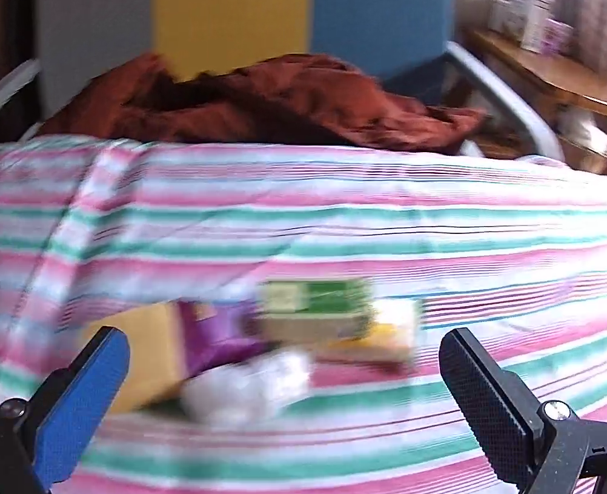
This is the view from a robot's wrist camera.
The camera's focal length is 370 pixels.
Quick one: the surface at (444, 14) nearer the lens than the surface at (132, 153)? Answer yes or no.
no
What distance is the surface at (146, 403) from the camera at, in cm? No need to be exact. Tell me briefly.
Looks like 20 centimeters.
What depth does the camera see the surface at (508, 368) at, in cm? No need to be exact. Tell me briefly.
25 centimeters.
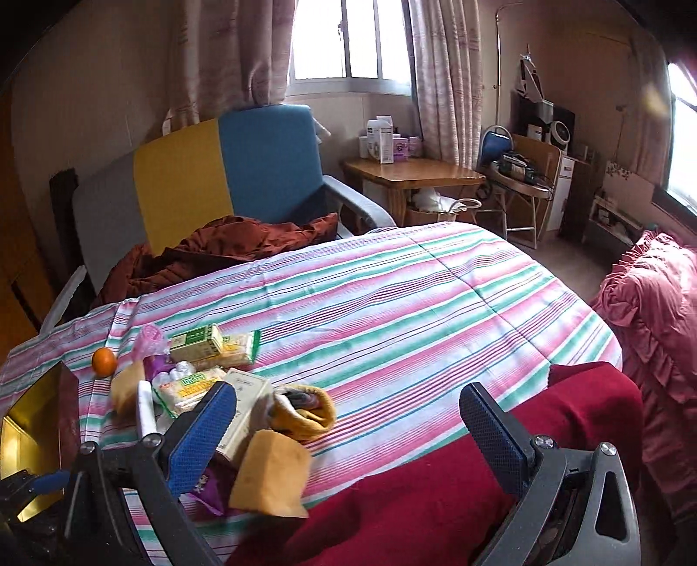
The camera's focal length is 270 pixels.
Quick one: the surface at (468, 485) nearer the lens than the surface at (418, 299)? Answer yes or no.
yes
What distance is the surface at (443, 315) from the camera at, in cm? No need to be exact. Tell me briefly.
Looks like 39 centimeters.
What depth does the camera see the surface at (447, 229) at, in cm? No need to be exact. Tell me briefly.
62 centimeters.
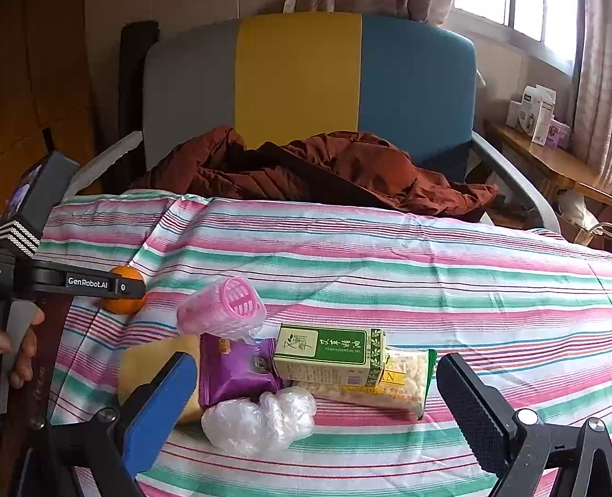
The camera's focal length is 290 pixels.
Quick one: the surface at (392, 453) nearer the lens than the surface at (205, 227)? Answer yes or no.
yes
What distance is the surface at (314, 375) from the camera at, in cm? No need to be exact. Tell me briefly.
Looks like 17 centimeters.
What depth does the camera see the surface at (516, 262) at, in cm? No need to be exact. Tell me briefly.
31 centimeters.
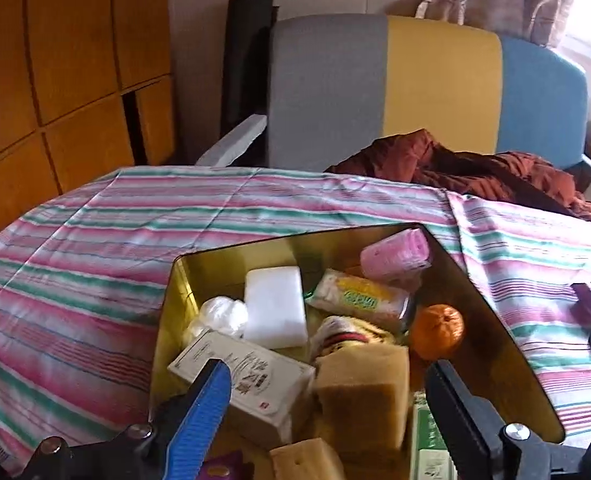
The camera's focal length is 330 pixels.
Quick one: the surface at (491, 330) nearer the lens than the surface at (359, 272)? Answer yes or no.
yes
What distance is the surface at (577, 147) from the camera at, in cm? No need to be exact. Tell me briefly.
Looks like 82 centimeters.
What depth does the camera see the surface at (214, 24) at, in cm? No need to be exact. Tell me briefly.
115 centimeters.
